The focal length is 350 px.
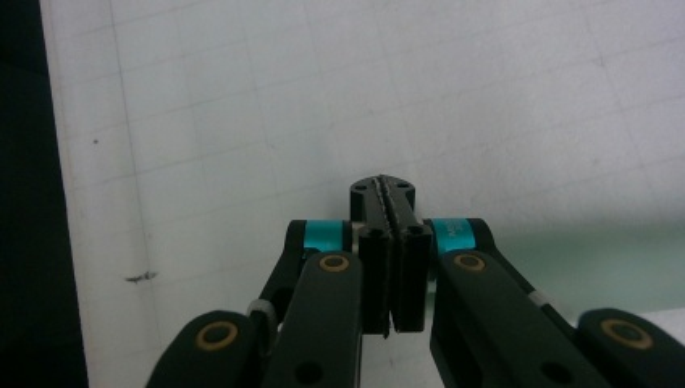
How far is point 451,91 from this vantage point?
0.397ft

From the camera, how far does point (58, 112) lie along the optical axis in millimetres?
127

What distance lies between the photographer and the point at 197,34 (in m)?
0.13

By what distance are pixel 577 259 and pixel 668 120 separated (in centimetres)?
5.6

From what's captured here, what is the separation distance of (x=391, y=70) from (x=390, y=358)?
96mm

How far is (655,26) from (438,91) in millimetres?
77

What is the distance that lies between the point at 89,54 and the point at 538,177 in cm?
16.7

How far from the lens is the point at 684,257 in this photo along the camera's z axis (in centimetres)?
11.0

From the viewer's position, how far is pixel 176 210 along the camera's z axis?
120 millimetres

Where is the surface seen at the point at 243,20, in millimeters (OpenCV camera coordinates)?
(-36, -64, 129)

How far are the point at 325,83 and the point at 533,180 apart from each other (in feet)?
0.26

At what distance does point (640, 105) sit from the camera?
0.12m

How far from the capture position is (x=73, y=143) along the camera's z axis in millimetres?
126

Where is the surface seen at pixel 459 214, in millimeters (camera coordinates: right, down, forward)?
(39, 7, 115)

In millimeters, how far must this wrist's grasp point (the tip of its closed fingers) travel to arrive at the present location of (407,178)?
18

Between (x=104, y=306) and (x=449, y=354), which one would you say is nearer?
(x=449, y=354)

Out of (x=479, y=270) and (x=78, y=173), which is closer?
(x=479, y=270)

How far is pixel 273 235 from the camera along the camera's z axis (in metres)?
0.12

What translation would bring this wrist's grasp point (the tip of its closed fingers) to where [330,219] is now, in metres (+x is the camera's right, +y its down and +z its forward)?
(-0.013, 0.002, 0.005)

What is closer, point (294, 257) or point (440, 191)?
point (294, 257)

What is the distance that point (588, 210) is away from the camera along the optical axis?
0.371 feet

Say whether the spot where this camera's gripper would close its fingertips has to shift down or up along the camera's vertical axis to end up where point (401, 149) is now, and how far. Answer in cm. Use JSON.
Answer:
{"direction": "up", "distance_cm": 2.1}

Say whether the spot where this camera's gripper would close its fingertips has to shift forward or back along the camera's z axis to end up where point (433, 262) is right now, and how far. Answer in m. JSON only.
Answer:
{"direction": "back", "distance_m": 0.036}

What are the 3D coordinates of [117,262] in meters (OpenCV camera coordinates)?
(-0.077, 0.024, 0.119)

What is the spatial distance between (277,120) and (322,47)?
3.1 cm
